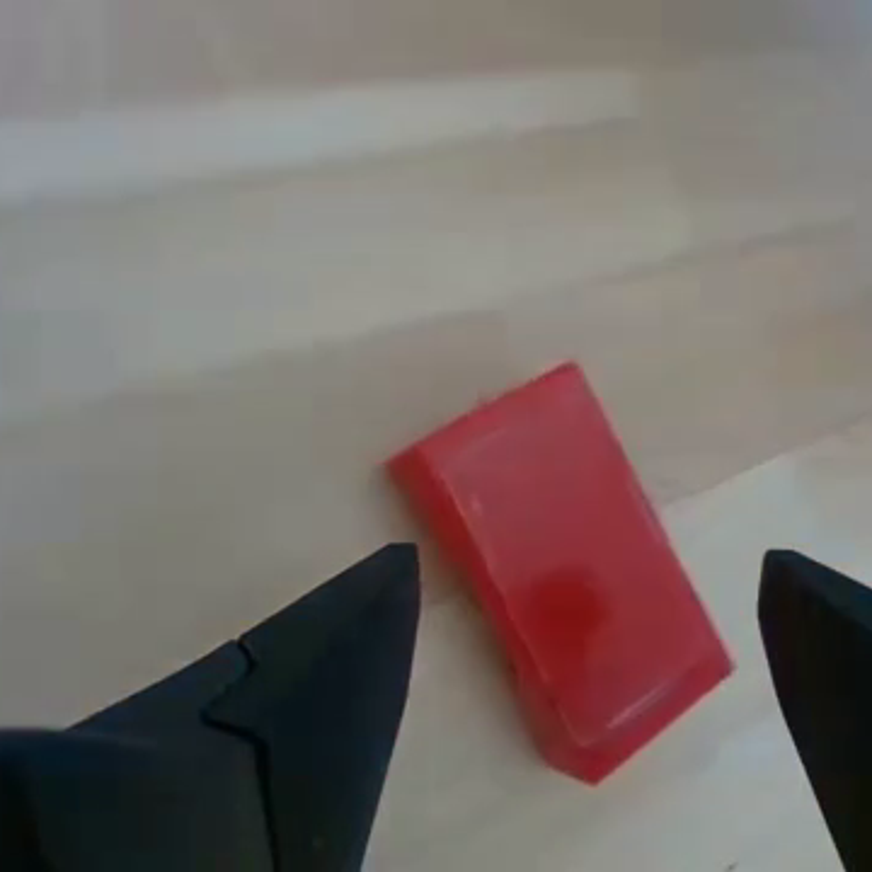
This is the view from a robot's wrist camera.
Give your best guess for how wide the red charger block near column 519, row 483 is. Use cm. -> 3.4 cm
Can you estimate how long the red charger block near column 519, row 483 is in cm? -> 6.1 cm
